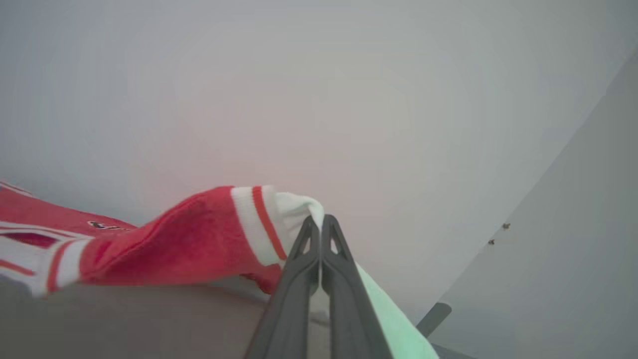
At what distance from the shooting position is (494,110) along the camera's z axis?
0.860 ft

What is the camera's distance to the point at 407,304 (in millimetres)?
422

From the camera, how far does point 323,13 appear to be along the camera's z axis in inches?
10.20

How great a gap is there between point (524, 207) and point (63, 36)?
0.686 meters

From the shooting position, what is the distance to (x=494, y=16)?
22.6 cm

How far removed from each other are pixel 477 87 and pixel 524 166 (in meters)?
0.109

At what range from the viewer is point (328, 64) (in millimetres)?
281

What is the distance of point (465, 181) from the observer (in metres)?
0.304

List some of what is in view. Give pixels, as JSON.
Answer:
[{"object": "garment", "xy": [200, 240]}]

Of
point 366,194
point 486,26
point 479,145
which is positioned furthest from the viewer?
point 366,194

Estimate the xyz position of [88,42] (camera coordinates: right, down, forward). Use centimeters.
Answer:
(-33.5, -22.4, 33.8)

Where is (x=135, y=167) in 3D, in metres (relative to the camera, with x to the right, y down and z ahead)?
(-0.292, -0.047, 0.382)

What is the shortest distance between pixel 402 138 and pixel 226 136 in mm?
244

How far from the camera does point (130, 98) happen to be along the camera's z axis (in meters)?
0.365

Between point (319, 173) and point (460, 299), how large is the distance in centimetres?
30.4

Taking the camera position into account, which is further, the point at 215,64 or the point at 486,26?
the point at 215,64

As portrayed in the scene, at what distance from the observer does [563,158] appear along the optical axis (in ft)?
0.877

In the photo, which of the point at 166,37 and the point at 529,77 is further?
the point at 166,37
